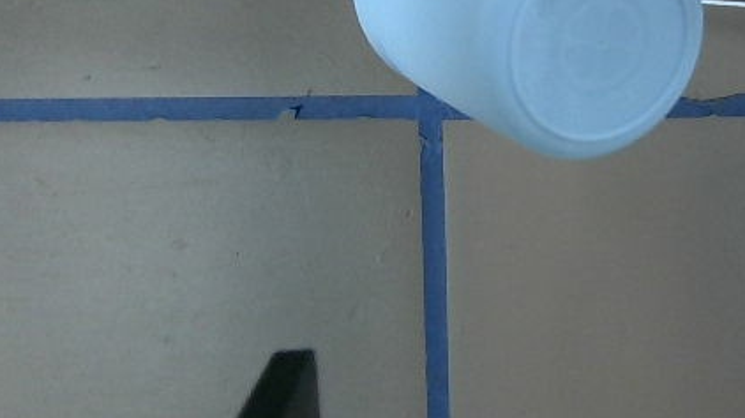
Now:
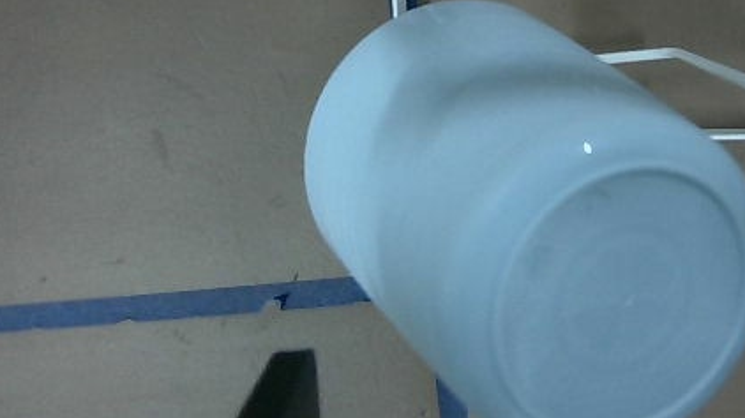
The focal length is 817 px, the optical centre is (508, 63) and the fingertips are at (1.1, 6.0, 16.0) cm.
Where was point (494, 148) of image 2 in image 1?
out of view
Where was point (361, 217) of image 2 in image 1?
out of view
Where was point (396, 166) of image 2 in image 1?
out of view
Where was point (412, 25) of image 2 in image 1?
out of view
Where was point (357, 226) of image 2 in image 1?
out of view
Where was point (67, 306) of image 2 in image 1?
[107, 102]
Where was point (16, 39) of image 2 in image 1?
out of view
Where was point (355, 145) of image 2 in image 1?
out of view
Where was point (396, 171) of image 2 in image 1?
out of view
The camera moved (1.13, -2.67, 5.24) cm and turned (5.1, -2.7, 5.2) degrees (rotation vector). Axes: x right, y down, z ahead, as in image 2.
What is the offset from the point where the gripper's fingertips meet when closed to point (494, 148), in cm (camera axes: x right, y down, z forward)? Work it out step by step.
In image 1: out of view, so can't triangulate
Depth by eye: about 12.4 cm
Right of the camera = (x - centre x) * depth / focal length = (494 - 508) * 12.4 / 817 = -0.2 cm
Down from the camera = (y - centre y) * depth / focal length = (148 - 63) * 12.4 / 817 = 1.3 cm
Offset = (right, down, depth) - fingertips = (-0.2, 1.3, 12.4) - (1.1, 6.0, 16.0) = (-1.3, -4.7, -3.6) cm
Between the fingers? no
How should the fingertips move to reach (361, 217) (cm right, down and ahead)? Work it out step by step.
In image 1: out of view, so can't triangulate
Depth by eye: about 15.0 cm
Right of the camera = (x - centre x) * depth / focal length = (361 - 508) * 15.0 / 817 = -2.7 cm
Down from the camera = (y - centre y) * depth / focal length = (217 - 63) * 15.0 / 817 = 2.8 cm
Offset = (right, down, depth) - fingertips = (-2.7, 2.8, 15.0) - (1.1, 6.0, 16.0) = (-3.8, -3.2, -1.0) cm
Between the fingers? no
